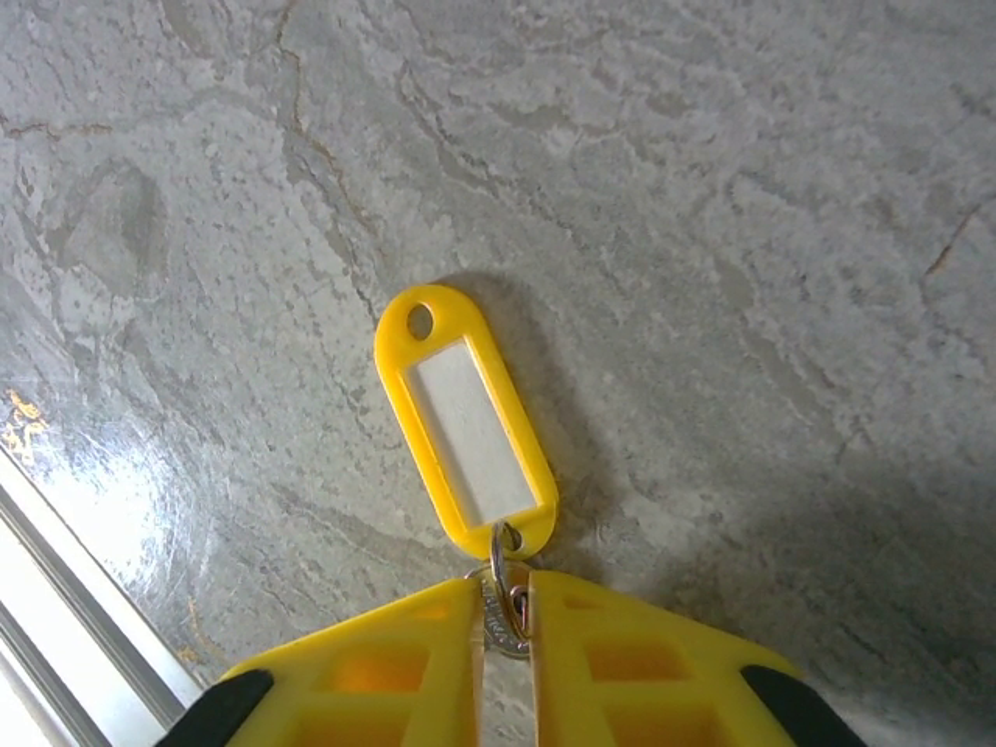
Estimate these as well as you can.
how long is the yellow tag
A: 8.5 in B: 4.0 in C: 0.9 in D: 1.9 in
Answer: D
